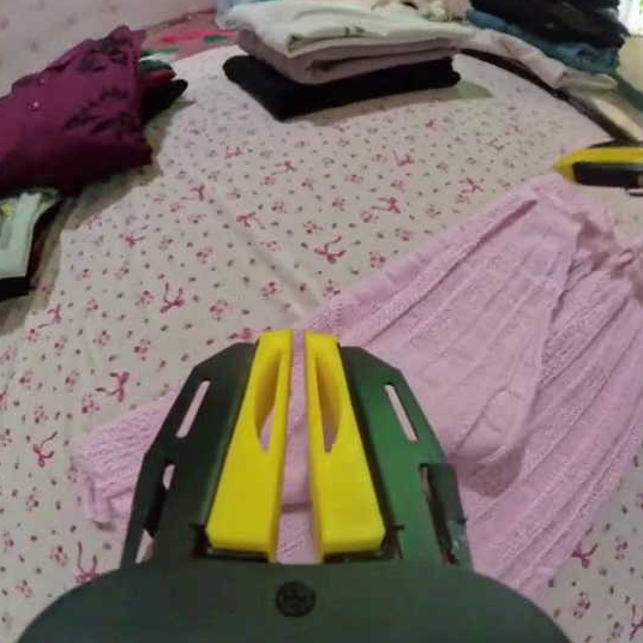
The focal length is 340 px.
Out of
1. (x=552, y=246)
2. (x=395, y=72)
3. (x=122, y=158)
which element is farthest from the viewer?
(x=395, y=72)

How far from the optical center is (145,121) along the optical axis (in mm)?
525

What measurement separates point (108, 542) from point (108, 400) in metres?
0.125

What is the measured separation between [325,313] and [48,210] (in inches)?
18.61

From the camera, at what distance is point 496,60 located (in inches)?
25.62

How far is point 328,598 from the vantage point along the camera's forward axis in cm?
4.4

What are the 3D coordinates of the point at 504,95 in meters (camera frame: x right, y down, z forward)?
(0.383, -0.466, 0.555)

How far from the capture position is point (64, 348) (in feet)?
0.947

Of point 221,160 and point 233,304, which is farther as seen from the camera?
point 221,160

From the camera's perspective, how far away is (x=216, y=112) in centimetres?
52.3

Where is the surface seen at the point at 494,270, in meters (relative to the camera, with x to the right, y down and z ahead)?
(0.173, -0.052, 0.313)

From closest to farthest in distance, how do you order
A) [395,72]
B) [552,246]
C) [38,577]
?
1. [38,577]
2. [552,246]
3. [395,72]

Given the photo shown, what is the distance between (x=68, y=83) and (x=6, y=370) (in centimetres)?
43.2

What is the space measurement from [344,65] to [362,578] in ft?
1.990

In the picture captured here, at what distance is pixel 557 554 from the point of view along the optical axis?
0.573 feet

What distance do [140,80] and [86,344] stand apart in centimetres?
45.6

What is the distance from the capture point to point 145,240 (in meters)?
0.358

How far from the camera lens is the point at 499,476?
0.204 metres

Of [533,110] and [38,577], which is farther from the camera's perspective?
[533,110]

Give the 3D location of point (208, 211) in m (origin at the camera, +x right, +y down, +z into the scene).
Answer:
(-0.133, -0.132, 0.376)

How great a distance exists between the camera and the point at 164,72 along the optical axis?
1.631ft

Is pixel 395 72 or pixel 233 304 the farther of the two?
pixel 395 72

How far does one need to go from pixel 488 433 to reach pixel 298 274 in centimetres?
21.5
